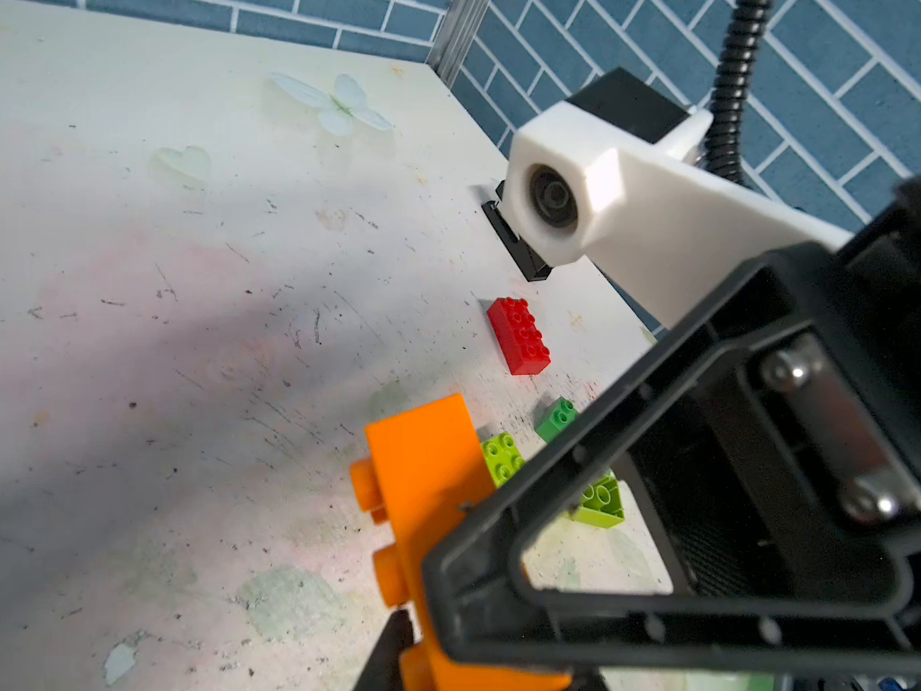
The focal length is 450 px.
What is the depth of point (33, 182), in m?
0.25
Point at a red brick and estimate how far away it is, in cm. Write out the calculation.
Pixel: (518, 335)
Endpoints: (502, 298), (535, 375)
Apparent span = sqrt((535 - 502)**2 + (375 - 298)**2) = 84 px
True span ~ 6.7 cm
Distance from the camera = focal length * true span / apparent span = 450 * 6.7 / 84 = 35.9 cm
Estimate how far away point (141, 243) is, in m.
0.27
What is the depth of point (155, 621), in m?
0.18
